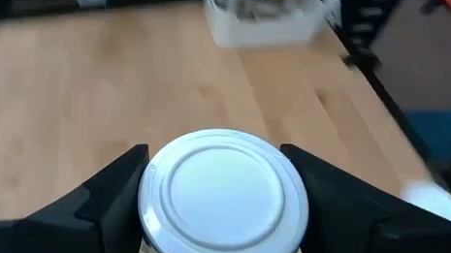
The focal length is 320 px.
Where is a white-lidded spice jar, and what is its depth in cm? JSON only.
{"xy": [221, 198], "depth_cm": 8.0}
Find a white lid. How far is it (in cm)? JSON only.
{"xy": [164, 213], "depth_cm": 7.8}
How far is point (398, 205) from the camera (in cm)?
6.4
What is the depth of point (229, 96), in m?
0.466
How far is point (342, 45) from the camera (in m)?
0.534
